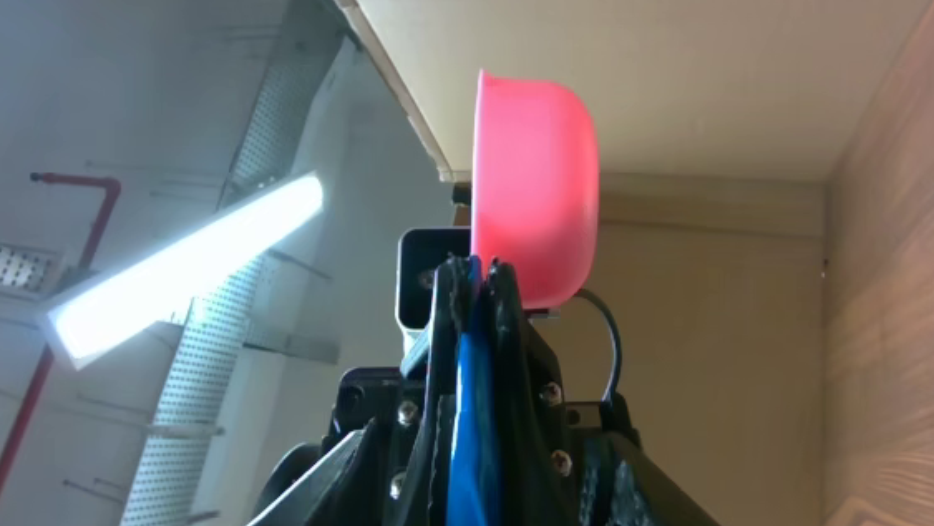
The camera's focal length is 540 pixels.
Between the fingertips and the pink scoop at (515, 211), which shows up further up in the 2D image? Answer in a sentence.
The pink scoop at (515, 211) is further up in the 2D image.
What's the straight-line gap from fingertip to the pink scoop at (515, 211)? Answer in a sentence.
The straight-line distance between the gripper tips and the pink scoop at (515, 211) is 6.0 cm.
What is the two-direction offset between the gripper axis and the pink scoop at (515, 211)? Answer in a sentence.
The alignment correction needed for the pink scoop at (515, 211) in the end effector's frame is 0.6 cm right and 2.6 cm up.
